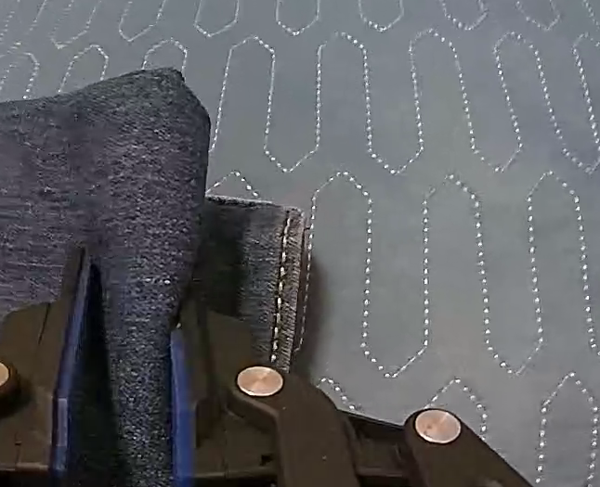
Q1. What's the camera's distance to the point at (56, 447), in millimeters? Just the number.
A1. 73

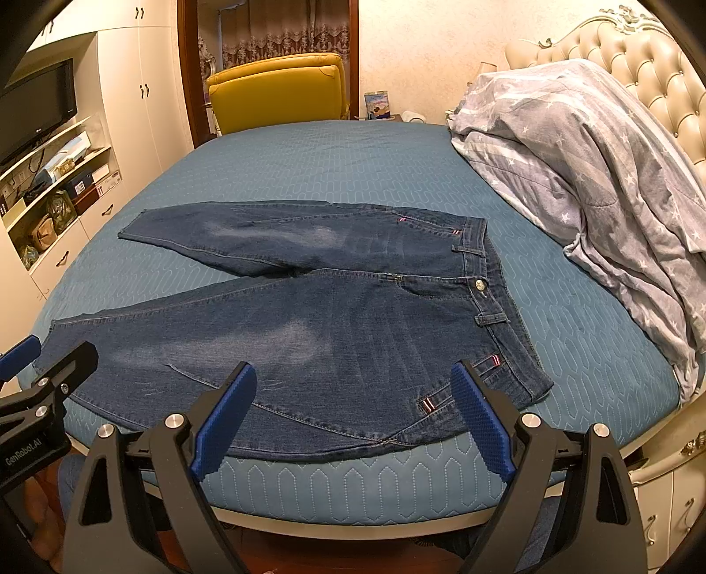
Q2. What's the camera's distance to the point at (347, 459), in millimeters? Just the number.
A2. 209

